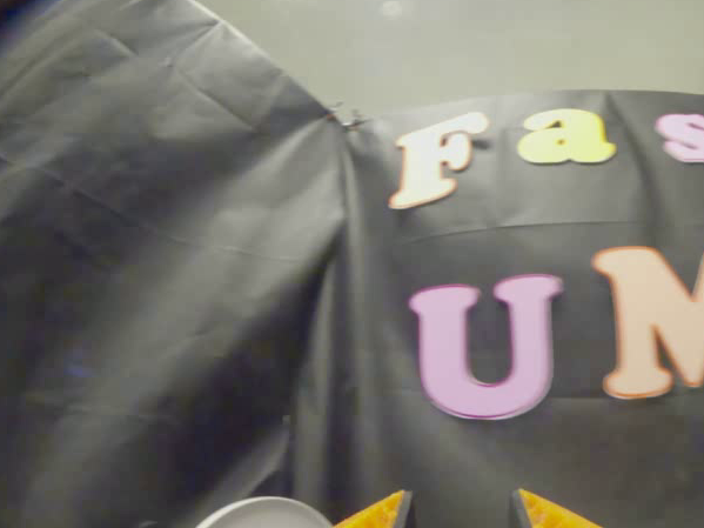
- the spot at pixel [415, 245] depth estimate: 35 inches
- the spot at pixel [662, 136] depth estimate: 26 inches
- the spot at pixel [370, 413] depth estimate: 28 inches
